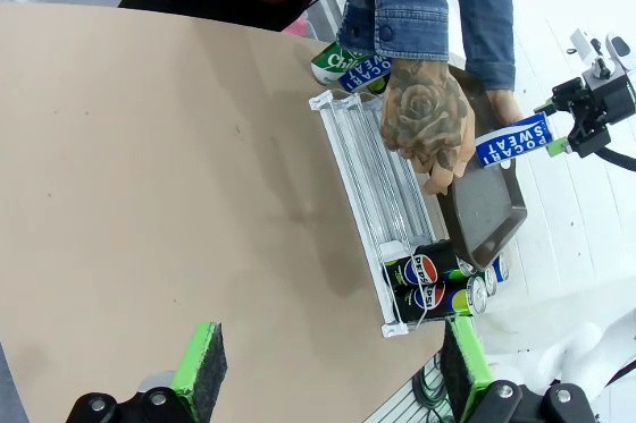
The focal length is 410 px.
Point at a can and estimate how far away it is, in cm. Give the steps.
Pixel: (329, 66)
Edge pixels: (327, 47), (346, 72)
Size in pixels = sqrt((346 - 327)**2 + (72 - 47)**2) = 31 px
Physical size ~ 4.9 cm
Depth = focal length * physical size / size in pixels = 410 * 4.9 / 31 = 64.8 cm
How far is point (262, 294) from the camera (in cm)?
46.2
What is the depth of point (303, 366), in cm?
47.1
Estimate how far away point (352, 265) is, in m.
0.576
